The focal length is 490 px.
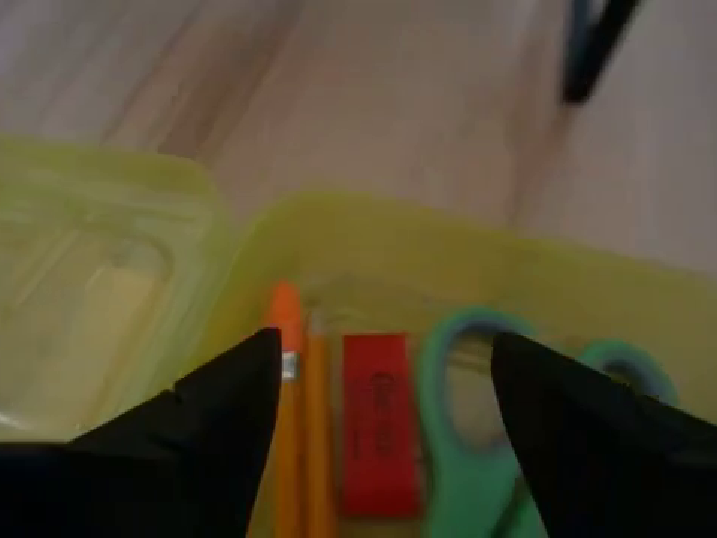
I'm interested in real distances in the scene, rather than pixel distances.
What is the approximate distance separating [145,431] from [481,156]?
0.17 meters

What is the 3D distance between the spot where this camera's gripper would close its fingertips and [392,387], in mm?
33

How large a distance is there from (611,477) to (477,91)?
0.18 meters

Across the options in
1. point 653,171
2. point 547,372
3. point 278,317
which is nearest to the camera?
point 547,372

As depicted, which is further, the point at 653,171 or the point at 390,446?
the point at 653,171

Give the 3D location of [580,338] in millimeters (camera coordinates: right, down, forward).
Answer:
(70, 22, 153)

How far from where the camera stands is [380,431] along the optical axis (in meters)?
0.13

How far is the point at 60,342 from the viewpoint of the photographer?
0.497ft

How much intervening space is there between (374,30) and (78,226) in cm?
15.8

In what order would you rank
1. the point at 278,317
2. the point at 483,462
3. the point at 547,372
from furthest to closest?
the point at 278,317, the point at 483,462, the point at 547,372

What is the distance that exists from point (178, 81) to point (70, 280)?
0.10 metres

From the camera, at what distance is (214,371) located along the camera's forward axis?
8.1cm

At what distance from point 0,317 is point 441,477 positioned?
14.8 cm

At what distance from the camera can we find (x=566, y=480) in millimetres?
78

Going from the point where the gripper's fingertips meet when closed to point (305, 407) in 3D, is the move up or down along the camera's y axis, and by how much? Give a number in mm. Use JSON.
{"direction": "down", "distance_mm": 19}

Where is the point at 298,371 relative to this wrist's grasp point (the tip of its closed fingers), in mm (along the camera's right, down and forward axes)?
(-26, 9, 30)

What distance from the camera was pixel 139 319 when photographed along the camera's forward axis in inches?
6.11

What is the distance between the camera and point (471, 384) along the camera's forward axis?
0.14m

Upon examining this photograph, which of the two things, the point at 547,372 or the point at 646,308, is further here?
the point at 646,308

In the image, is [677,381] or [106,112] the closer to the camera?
[677,381]

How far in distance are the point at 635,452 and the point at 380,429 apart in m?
0.08

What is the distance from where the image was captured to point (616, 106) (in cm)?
20.6

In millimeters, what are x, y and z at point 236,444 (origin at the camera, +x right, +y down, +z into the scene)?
(-19, 28, 75)

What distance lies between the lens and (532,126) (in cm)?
20.0

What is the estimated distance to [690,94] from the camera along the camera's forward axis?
210mm

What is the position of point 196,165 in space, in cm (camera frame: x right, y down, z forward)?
(-6.4, -4.1, 18.9)

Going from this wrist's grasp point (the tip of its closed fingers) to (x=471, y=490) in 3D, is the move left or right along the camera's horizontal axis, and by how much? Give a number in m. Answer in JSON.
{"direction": "right", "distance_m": 0.020}
